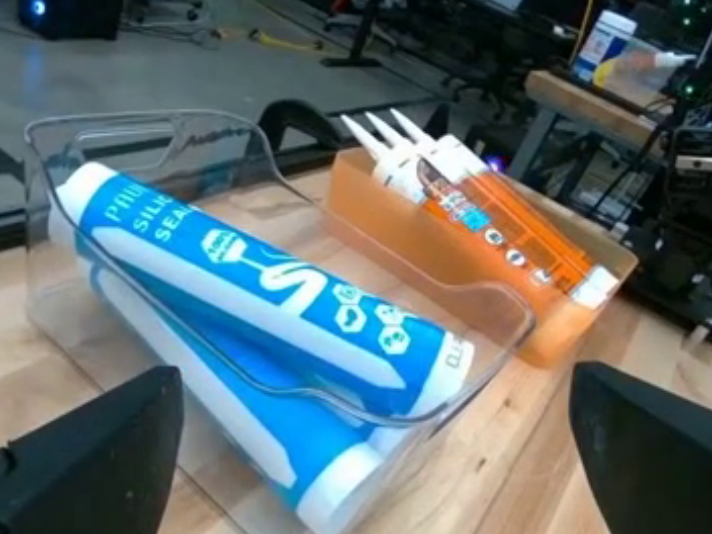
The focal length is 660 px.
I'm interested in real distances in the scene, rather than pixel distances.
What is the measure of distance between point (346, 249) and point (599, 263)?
0.254m

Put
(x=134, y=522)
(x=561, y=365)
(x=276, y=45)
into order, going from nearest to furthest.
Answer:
(x=134, y=522) < (x=561, y=365) < (x=276, y=45)

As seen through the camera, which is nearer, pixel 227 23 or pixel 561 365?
pixel 561 365

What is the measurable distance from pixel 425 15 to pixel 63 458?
184.24 inches

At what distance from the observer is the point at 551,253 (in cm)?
59.3

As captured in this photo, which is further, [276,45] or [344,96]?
[276,45]

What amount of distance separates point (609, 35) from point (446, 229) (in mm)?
1744

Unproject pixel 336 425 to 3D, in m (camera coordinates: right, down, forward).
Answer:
(-0.009, 0.074, 0.304)

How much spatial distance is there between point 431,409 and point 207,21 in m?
4.330

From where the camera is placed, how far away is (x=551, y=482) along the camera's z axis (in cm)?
41.6

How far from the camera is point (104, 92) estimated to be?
285.5cm

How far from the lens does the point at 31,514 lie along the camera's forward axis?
6.1 cm

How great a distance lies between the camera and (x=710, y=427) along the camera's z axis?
8.0 centimetres

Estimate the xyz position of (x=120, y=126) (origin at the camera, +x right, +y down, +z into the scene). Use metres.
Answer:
(-0.138, -0.082, 0.377)

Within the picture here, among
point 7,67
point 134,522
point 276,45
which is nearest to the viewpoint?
point 134,522

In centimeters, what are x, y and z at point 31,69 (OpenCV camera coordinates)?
(-142.0, -86.1, 279.7)

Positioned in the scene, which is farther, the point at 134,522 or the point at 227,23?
the point at 227,23

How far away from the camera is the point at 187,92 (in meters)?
3.212

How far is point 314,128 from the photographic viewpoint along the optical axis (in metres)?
0.737

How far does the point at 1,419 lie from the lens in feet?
0.996

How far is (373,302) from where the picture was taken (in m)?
0.321

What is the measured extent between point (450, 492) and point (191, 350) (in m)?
0.170

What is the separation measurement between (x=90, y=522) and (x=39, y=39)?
3.599 meters
